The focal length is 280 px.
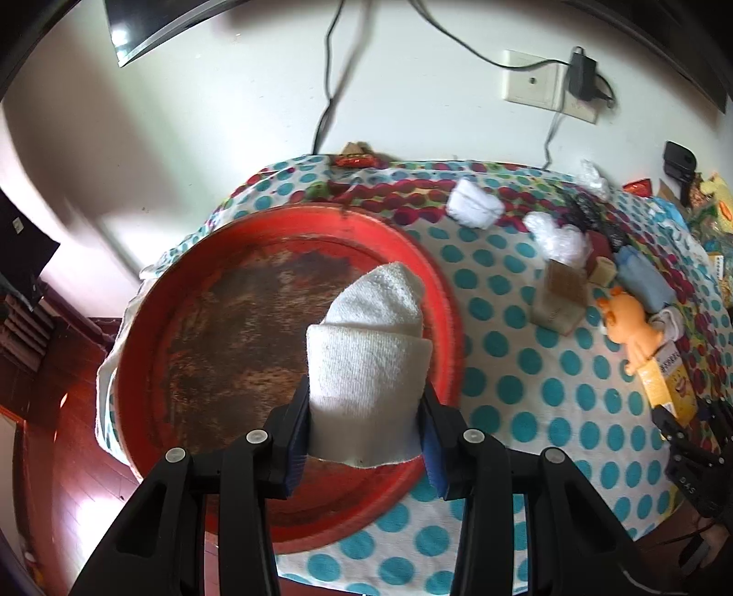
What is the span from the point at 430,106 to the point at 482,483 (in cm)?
44.0

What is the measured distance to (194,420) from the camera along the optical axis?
0.682 ft

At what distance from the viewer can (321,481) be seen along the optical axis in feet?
0.579

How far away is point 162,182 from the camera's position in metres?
0.432

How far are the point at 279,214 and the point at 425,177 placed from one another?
21.5cm

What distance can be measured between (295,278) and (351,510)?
222 mm

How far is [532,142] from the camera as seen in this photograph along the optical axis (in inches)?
13.31

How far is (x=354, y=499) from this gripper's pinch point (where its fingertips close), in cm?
10.3

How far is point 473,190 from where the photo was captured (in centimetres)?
26.4

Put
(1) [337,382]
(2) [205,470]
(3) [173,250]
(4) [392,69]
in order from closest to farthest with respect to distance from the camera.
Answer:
(2) [205,470] < (1) [337,382] < (4) [392,69] < (3) [173,250]

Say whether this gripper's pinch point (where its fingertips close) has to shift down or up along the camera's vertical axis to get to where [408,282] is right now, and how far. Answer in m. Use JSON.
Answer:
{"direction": "up", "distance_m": 0.046}

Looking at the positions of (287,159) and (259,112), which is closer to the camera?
(259,112)

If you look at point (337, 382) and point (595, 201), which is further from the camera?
point (595, 201)

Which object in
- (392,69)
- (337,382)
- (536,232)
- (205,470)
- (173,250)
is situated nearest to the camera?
(205,470)

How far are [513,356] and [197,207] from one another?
0.617 meters

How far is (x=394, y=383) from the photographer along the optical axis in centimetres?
9.1

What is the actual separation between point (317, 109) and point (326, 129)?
0.038 meters

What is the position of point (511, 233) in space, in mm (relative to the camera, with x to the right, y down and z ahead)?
(172, -93, 294)

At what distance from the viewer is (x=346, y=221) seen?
0.287 m

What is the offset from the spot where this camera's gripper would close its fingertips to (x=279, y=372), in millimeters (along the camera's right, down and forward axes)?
(-73, 17, 98)

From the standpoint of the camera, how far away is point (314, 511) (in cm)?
16.3

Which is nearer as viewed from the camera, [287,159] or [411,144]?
[411,144]

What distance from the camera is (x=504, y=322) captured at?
0.761 feet

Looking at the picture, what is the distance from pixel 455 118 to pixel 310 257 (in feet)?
0.994

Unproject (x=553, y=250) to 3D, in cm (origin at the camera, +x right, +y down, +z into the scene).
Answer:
(19.5, -6.4, 24.1)

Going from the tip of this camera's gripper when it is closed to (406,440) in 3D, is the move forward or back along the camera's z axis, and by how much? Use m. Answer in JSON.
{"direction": "back", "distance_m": 0.040}

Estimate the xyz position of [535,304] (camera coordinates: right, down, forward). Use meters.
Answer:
(0.149, -0.006, 0.217)
